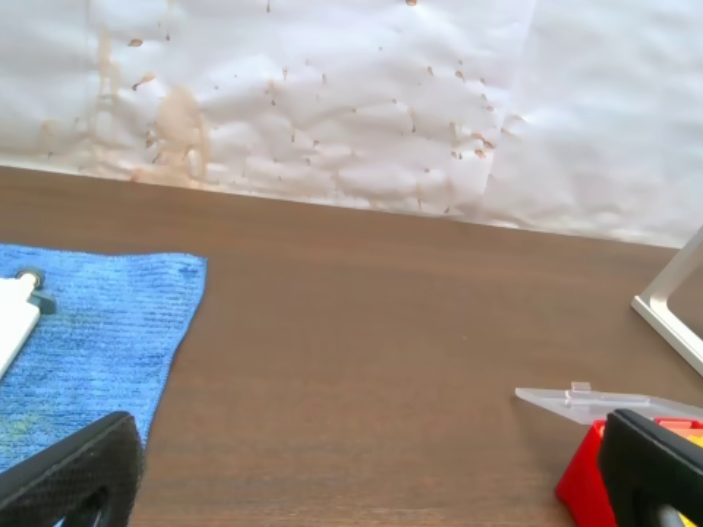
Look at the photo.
Q: From the spot at [478, 76], how far is the spot at [473, 486]? Use metres.
A: 0.471 meters
Q: Find the distance between the spot at [492, 275] and the camera. Use metres.
A: 0.539 meters
Q: Would you say the spot at [473, 486] sits under 0.7 meters away from the camera? (Y/N)
A: Y
Q: what depth is the spot at [390, 198] at
Use metres.
A: 0.637 meters
Q: Guess how far the spot at [615, 148] is from the lens. Use metres.
A: 0.638 meters
Q: the depth at the spot at [621, 59]? Use metres.
A: 0.588 meters
Q: Which is nearest the camera out of the spot at [478, 76] and the spot at [68, 315]?
A: The spot at [68, 315]
